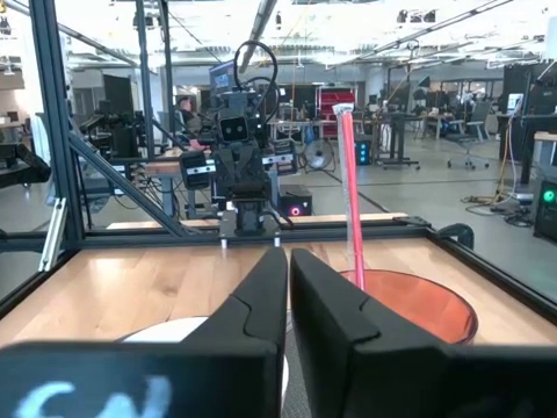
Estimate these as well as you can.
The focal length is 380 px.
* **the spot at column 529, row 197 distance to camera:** 3.4 metres.
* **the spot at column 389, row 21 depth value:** 4.5 metres.
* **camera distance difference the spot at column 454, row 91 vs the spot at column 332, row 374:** 4.7 metres.
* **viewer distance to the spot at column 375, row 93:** 4.7 metres.
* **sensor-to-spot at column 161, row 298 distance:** 0.6 metres.
